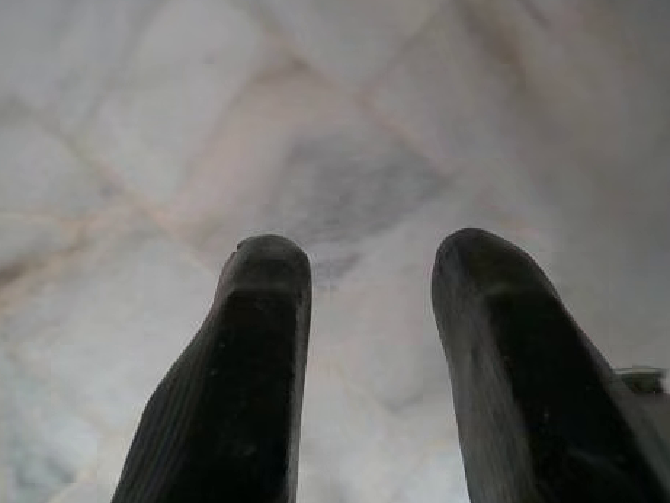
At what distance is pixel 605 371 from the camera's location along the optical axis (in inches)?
2.60

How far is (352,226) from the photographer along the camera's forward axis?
0.663m

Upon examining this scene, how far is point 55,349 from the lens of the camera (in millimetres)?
702

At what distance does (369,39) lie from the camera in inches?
25.96

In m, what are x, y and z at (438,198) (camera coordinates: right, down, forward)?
(0.114, -0.059, 0.652)

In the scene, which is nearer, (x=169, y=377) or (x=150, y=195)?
(x=169, y=377)

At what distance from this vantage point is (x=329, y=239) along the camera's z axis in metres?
0.666

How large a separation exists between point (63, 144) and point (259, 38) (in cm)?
27.5

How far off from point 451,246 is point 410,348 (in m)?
0.571

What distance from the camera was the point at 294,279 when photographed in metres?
0.082

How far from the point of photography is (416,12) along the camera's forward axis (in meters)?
0.656

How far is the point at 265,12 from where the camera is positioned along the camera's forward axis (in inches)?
26.46

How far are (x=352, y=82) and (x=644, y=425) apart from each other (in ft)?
2.081

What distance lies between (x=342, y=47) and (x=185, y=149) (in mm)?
215

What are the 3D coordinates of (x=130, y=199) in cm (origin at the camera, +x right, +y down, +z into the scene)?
(-24.0, -6.1, 69.3)

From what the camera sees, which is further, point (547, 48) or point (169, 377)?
point (547, 48)

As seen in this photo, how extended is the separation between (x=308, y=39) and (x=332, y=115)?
0.092 metres

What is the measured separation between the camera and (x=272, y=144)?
671 millimetres

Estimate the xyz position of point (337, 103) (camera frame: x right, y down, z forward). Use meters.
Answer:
(0.003, -0.166, 0.662)

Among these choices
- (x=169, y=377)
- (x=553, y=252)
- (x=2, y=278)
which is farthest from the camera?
(x=2, y=278)

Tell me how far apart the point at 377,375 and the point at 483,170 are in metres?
0.253

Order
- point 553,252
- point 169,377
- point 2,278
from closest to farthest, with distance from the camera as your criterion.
point 169,377, point 553,252, point 2,278

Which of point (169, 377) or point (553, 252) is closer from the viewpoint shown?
point (169, 377)
